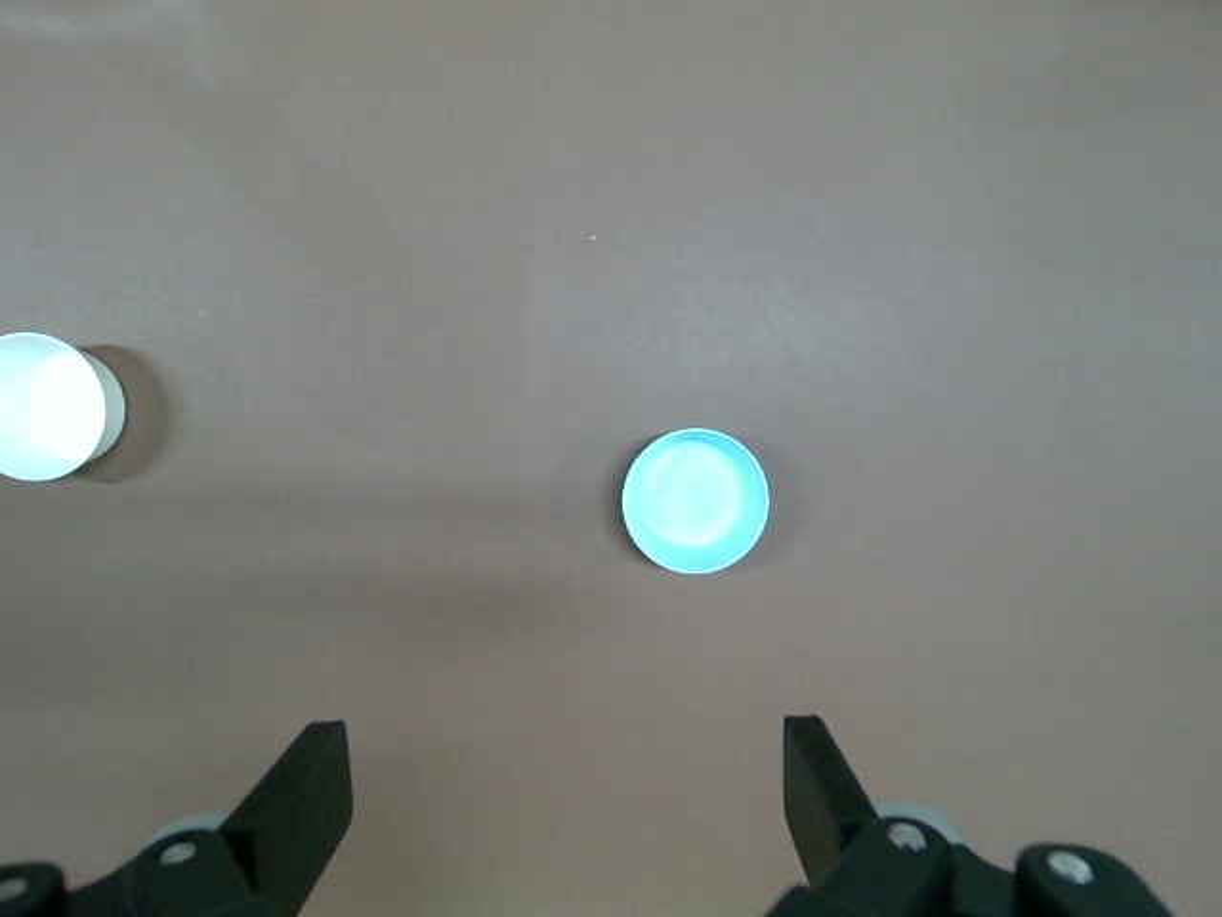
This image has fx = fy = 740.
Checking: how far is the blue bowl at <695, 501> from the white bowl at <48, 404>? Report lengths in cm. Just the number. 55.4
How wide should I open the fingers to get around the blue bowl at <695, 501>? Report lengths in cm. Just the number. 12.5
